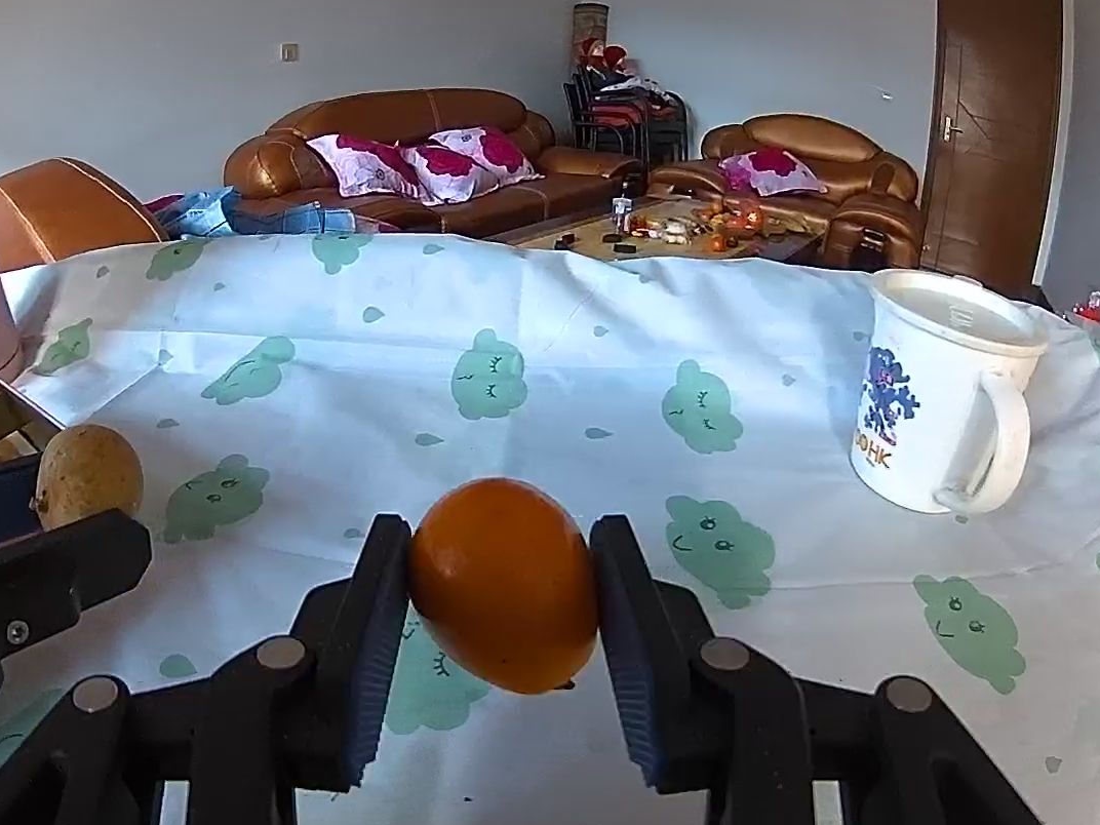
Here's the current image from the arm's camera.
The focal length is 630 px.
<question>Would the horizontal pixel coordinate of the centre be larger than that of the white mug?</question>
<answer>no</answer>
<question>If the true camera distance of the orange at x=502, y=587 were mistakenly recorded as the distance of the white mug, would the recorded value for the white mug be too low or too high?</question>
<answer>too low</answer>
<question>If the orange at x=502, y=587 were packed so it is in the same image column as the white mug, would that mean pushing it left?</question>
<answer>no</answer>
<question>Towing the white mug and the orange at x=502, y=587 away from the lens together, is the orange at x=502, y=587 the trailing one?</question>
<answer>yes</answer>
